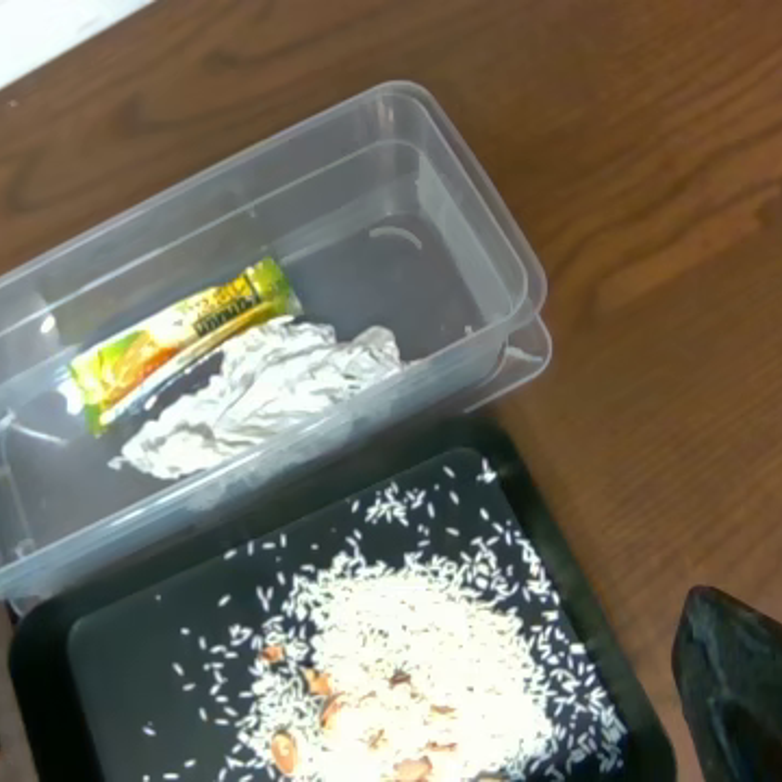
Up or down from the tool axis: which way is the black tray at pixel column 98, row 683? Down.
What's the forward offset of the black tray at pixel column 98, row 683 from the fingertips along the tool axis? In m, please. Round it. Around 0.20m.
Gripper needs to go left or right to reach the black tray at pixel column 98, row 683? Left.
